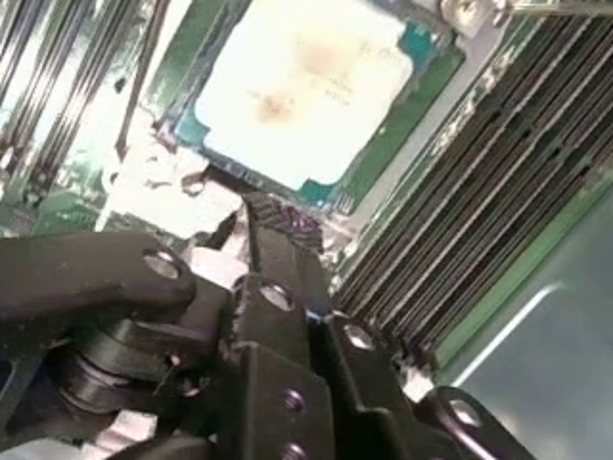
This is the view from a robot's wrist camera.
**Between the surface at (276, 286) and the surface at (173, 125), which is further from where the shot was taken?**
The surface at (173, 125)

**What depth does the camera see the surface at (418, 288) at? Roughly is fine.**
~23 cm

**Measure how far the surface at (422, 217) and the surface at (499, 269) are from each other. Roughly is fine.**
~3 cm

**How much distance lies between the surface at (418, 288) and the surface at (259, 296), point to point? Roughly is fine.**
~12 cm

**Which one is closer up, the surface at (259, 296) or the surface at (422, 217)?**
The surface at (259, 296)

